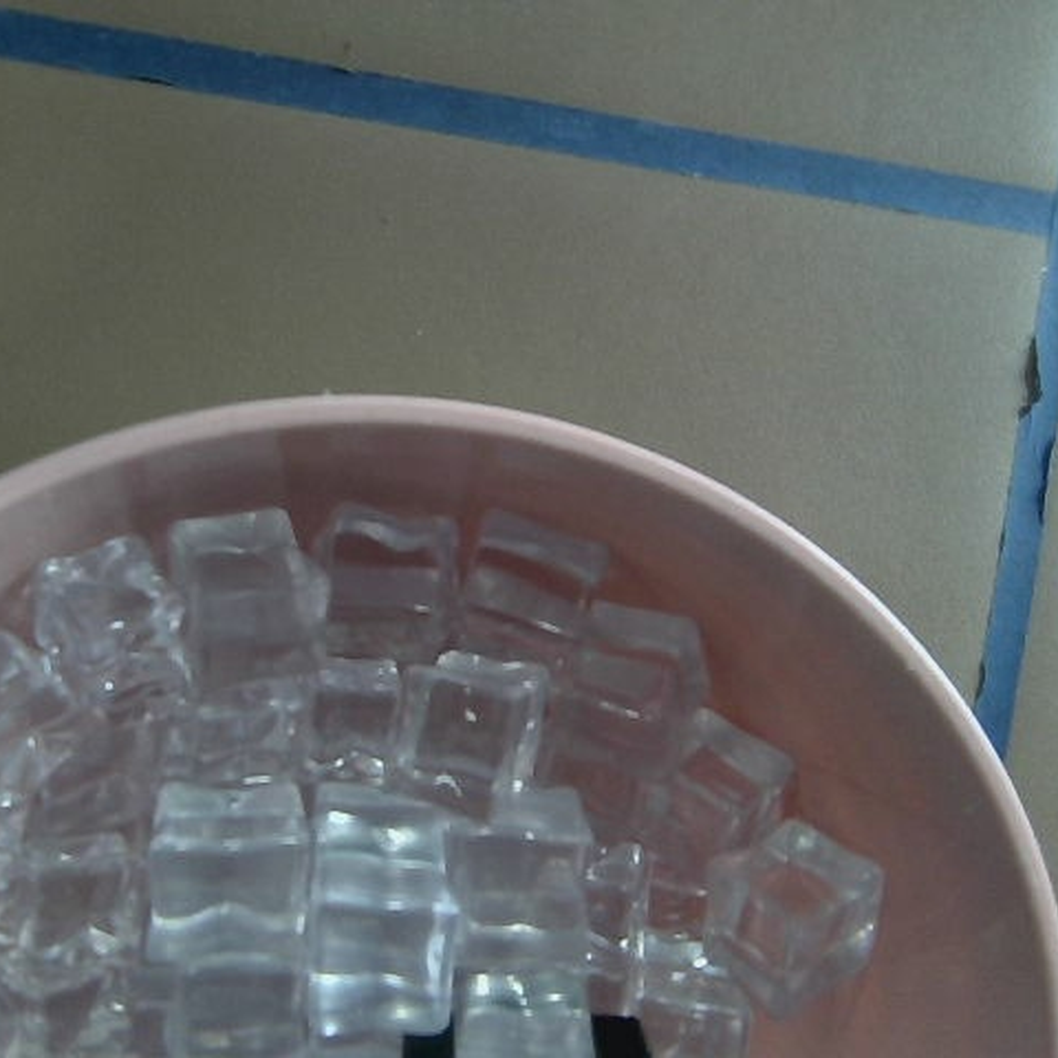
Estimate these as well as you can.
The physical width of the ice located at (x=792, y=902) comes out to 3.3 cm.
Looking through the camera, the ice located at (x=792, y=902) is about 17.9 cm away.
